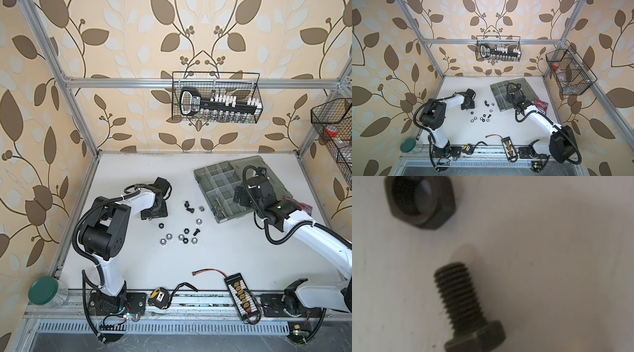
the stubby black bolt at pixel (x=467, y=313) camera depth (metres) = 0.082
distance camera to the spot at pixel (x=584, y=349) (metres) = 0.084
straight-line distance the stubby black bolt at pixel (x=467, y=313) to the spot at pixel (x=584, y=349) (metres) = 0.051
